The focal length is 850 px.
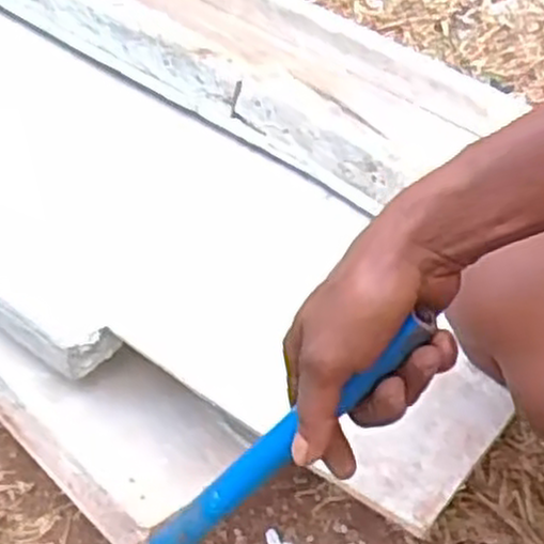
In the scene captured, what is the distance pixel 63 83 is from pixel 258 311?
0.341 metres

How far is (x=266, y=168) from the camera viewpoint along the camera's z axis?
83.6cm

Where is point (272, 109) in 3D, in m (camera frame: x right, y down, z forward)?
(0.001, -0.153, 0.804)

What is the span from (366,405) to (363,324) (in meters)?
0.067

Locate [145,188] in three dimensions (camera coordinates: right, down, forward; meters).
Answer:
(-0.139, -0.092, 0.953)

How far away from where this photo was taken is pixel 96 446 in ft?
2.258

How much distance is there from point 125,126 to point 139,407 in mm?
352

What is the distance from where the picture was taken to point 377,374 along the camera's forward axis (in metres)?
0.446

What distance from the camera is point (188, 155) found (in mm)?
895

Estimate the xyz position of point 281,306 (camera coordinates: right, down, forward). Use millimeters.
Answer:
(11, 37, 903)

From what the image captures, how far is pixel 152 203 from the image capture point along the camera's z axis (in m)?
0.955

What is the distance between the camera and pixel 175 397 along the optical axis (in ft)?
2.416

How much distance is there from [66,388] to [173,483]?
0.126 meters

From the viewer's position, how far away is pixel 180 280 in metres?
0.968

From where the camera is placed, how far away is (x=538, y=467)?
2.423 ft

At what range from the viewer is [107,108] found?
3.103 feet

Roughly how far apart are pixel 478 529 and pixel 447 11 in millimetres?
814
